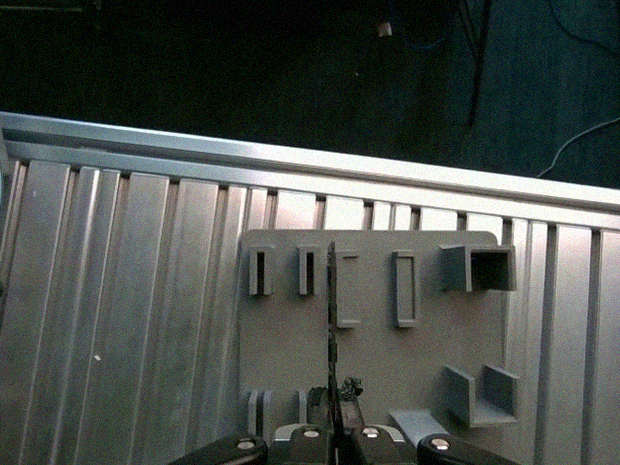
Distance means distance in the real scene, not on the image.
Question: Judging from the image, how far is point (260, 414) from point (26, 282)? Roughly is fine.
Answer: About 206 millimeters.

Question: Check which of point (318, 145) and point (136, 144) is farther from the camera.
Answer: It would be point (318, 145).

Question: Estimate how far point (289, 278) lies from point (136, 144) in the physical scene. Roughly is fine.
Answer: Looks like 163 millimeters.

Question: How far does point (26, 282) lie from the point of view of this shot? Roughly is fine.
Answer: 297 millimeters from the camera.

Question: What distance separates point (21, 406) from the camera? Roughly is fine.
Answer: Around 289 millimeters.

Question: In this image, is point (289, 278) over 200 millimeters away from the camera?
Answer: yes

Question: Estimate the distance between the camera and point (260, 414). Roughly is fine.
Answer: Depth: 281 millimeters.

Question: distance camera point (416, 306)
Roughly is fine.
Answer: Its depth is about 299 millimeters.

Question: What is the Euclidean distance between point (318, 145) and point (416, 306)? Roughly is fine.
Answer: approx 905 millimeters

